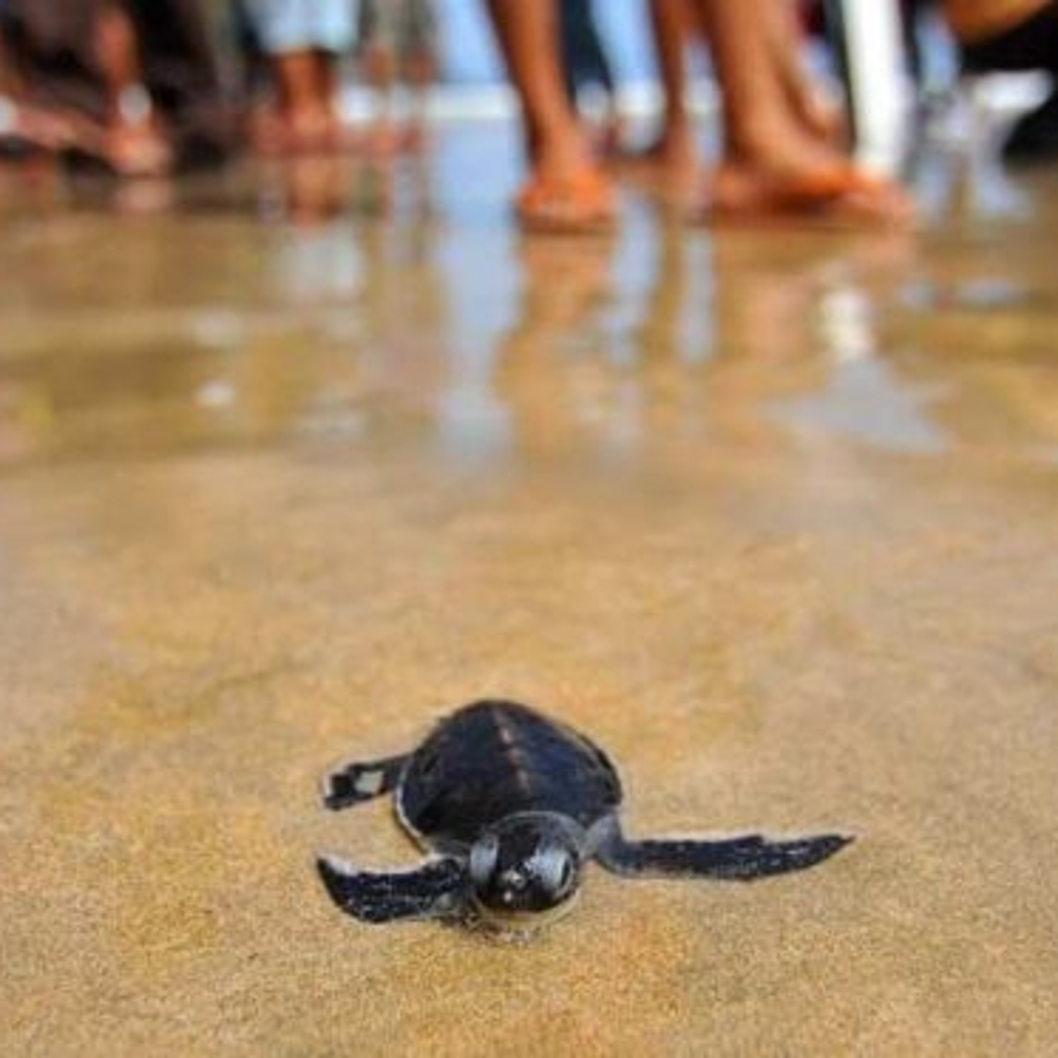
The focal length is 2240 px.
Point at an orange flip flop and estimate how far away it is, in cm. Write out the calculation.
Position in the image: (568, 202)
Edges: (514, 208), (614, 199)
Size in pixels = √((614 - 514)² + (208 - 199)²) = 100 px
Real size ≈ 11.0 cm
Depth = focal length · real size / size in pixels = 2240 · 11.0 / 100 = 246.4 cm
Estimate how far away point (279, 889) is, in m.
1.062
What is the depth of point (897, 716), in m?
1.161
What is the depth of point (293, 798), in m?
1.114
